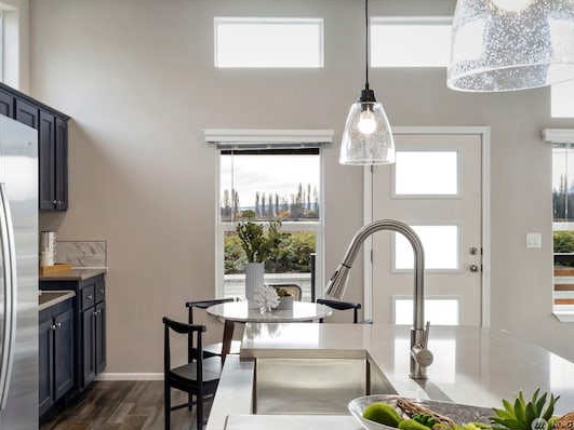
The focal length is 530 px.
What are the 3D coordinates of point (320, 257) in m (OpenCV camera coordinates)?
(0.29, 0.37, 4.62)

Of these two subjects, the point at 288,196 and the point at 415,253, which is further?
the point at 288,196

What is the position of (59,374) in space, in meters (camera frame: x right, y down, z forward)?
(-1.54, 1.08, 3.56)

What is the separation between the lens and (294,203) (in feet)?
15.2

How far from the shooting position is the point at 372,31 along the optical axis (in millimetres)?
4633

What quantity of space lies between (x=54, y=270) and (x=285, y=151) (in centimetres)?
211

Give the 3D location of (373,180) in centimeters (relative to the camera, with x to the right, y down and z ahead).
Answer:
(73, -29, 455)

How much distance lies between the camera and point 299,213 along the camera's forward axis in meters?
4.64

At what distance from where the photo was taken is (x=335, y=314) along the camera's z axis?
459cm

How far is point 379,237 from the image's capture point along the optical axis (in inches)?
180

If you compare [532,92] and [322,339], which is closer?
[322,339]

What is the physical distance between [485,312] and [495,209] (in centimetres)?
88

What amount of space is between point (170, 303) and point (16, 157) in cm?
236

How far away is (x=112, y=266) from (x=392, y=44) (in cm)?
305

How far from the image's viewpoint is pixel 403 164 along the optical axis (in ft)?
15.0

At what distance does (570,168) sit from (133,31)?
389cm

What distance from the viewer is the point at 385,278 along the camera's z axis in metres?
4.57

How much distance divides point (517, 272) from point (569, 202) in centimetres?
76

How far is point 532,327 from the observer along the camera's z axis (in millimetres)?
4622

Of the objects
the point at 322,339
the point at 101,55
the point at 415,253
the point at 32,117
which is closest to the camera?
the point at 415,253

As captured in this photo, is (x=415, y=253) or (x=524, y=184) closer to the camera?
(x=415, y=253)

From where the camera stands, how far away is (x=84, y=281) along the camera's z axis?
3.94 m

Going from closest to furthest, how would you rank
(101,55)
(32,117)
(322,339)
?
(322,339) < (32,117) < (101,55)
